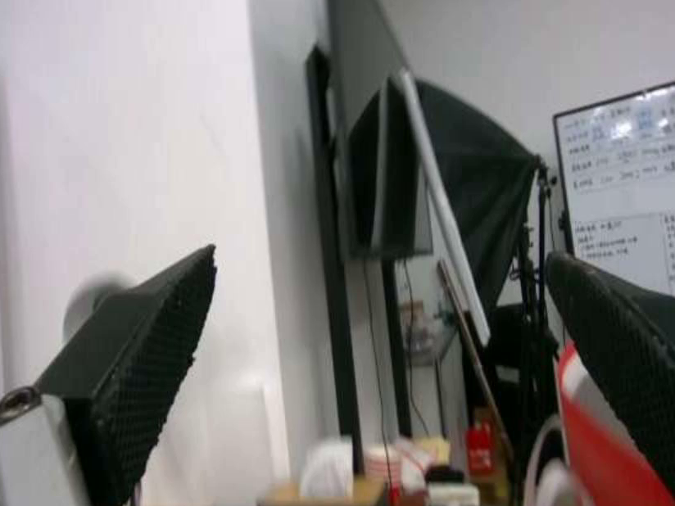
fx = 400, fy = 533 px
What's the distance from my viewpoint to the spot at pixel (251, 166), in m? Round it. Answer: 0.9 metres
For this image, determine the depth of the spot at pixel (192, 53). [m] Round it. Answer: 0.9 metres
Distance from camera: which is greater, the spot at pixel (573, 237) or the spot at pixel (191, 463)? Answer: the spot at pixel (573, 237)
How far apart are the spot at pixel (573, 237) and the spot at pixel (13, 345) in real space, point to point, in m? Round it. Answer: 2.5 metres
